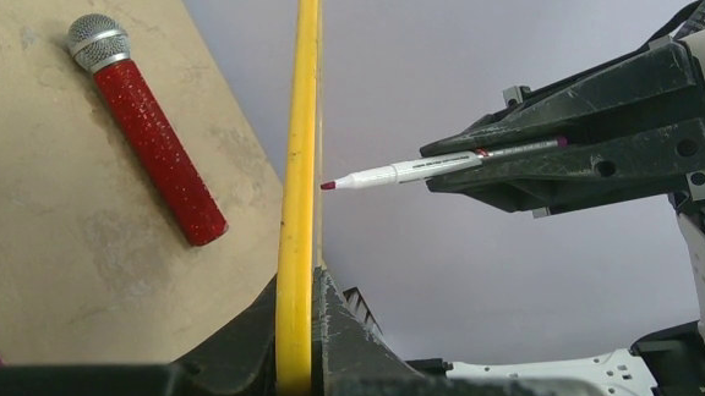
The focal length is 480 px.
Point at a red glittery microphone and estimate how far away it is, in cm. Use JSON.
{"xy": [156, 141], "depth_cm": 43.5}
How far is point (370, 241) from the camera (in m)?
0.778
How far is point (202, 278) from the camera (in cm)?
46.6
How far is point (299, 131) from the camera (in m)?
0.104
